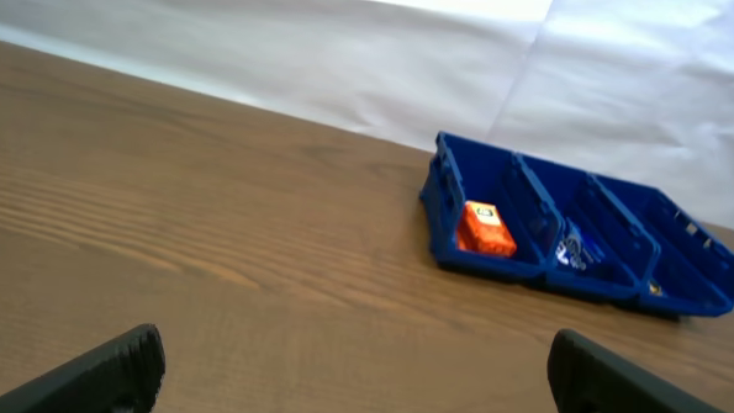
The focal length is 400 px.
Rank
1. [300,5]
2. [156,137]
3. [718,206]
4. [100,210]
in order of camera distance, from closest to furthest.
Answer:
1. [100,210]
2. [156,137]
3. [300,5]
4. [718,206]

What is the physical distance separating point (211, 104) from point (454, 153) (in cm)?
34.8

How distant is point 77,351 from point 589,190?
517 mm

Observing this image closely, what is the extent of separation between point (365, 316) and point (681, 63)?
0.56m

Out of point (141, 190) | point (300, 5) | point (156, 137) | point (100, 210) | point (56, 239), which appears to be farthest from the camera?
point (300, 5)

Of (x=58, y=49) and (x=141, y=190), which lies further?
(x=58, y=49)

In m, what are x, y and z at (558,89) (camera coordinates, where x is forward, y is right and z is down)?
(0.572, 0.268, -0.165)

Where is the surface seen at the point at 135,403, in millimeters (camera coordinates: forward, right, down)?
(88, -53, 45)

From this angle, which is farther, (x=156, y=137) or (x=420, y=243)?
(x=156, y=137)

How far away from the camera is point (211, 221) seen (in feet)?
1.19

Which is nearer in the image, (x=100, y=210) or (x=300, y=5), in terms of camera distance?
(x=100, y=210)

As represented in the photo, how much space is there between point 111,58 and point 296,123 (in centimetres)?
28.7

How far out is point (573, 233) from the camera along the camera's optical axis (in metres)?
0.44

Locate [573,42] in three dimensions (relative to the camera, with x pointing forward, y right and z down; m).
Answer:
(0.539, 0.272, -0.217)

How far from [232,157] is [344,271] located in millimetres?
209

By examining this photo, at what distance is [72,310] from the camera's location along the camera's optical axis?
253mm

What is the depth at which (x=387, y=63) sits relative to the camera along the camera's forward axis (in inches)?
21.88

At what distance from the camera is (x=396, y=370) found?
0.946 ft

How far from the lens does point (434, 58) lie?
55.0 cm

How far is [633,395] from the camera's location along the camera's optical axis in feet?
0.22

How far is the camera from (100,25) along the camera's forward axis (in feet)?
1.77

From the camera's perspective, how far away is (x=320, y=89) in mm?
579

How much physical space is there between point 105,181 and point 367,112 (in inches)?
14.05
